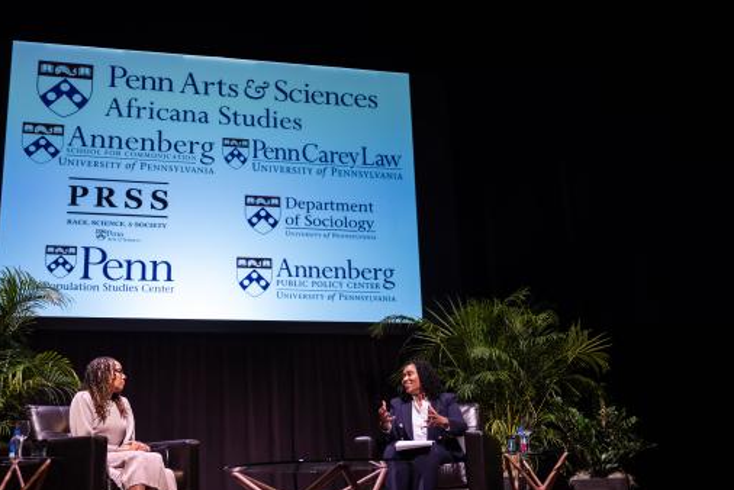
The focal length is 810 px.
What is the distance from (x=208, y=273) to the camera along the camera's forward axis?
18.2 feet

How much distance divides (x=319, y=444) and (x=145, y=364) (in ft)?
4.43

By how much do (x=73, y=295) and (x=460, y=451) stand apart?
2.71m

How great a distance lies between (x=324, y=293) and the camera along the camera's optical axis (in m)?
5.73

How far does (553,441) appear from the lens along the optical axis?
534 centimetres

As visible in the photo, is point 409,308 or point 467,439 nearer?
point 467,439

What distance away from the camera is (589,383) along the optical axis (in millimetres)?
5625

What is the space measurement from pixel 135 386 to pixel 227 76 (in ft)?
7.75

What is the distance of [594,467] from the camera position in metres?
5.19

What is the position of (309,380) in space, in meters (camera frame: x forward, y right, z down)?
(5.80, -0.41, 0.98)

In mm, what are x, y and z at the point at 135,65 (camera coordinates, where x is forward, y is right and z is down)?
(5867, -1686, -1305)

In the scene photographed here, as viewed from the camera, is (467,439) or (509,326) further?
(509,326)

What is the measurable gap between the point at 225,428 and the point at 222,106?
233cm

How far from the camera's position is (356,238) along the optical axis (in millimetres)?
5853

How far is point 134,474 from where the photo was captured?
3.93 m

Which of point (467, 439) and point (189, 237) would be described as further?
point (189, 237)

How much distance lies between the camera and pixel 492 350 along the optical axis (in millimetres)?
5363

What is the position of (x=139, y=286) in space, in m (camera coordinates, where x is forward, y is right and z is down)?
(5.40, -1.53, 0.28)

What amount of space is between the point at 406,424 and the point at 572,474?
1.60 metres

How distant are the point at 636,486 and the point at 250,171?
3385 mm

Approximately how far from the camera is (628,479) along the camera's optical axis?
511 centimetres
